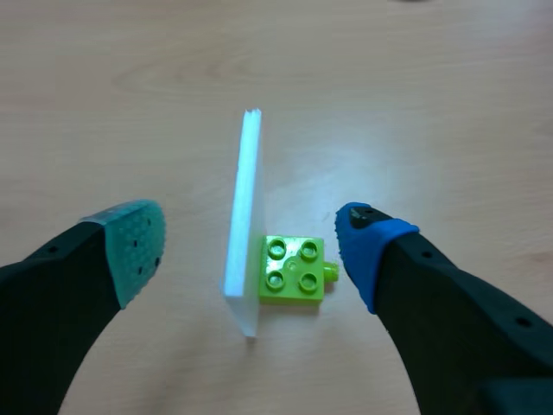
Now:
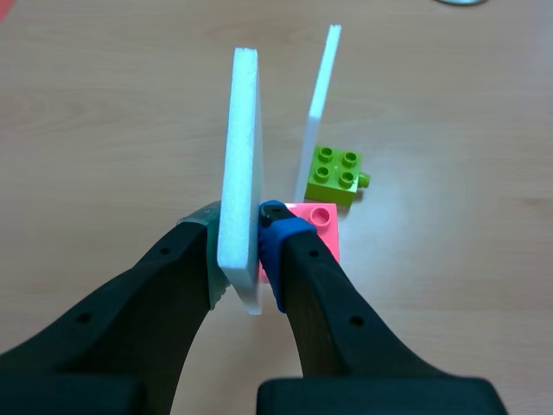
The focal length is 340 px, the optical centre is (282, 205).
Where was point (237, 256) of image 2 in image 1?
moved
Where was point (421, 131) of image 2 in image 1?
[391, 177]
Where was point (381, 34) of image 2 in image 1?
[326, 52]
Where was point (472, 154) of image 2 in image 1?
[455, 197]
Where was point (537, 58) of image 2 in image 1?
[507, 58]
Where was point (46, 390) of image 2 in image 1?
on the gripper
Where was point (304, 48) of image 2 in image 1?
[237, 84]
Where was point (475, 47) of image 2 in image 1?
[437, 54]
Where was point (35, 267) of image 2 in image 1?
out of view
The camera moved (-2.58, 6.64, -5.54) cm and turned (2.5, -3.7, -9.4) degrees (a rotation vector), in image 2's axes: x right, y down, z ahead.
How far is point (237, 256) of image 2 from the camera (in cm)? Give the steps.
In image 1: it moved, so can't triangulate
Depth by eye ≈ 8.2 cm
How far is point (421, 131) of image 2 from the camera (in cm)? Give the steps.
In image 1: (391, 177)
Lens distortion: small
Corrected for the turn = (391, 177) rotated by (-2.5, 3.7, 9.4) degrees = (417, 212)
Disparity in y = 212 − 131 = 81 px
Pixels from centre = 212 − 205 = 7 px
Depth = (focal length × move down − pixels from centre × move ahead) / disparity = (340 × 6.64 − 7 × (-5.54)) / 81 = (2257.6 − (-38.78)) / 81 = 2296.38 / 81 = 28.4 cm
